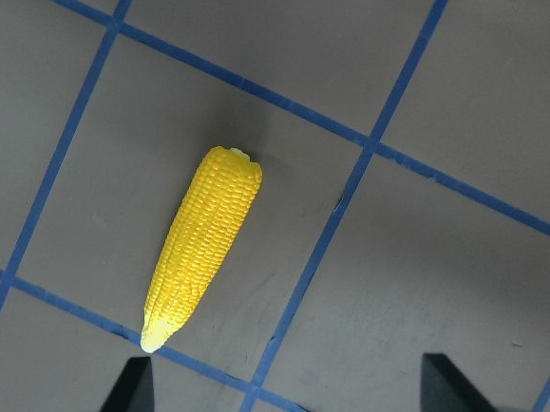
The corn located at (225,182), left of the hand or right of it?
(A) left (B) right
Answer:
(A)
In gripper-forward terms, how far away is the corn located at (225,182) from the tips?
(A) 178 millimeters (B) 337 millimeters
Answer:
(A)
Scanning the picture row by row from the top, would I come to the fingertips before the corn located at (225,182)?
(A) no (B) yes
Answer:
(A)
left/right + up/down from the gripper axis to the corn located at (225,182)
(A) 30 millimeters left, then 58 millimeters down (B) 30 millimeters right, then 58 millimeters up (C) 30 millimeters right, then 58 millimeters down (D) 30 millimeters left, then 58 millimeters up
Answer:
(D)
